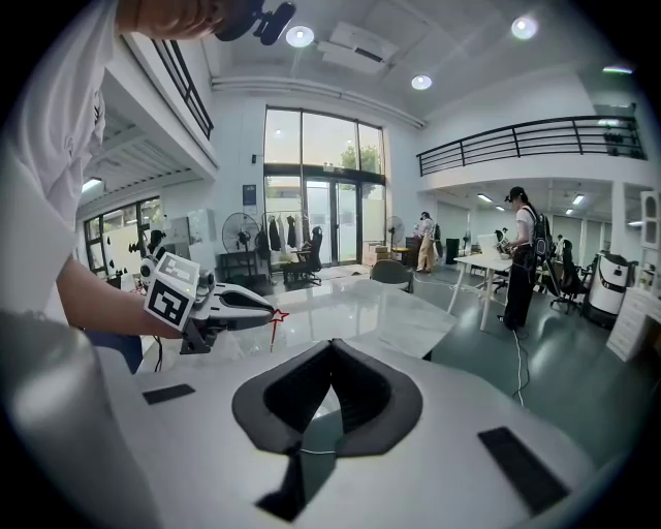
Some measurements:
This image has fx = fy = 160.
> distance from camera to point x=238, y=242, in m? Number only.
2.98
> Is the distance from the camera to point x=319, y=194 greater than the distance to point x=362, y=289? (yes/no)
yes
> What's farther from the viewpoint: point x=359, y=253 or point x=239, y=248?
point x=359, y=253
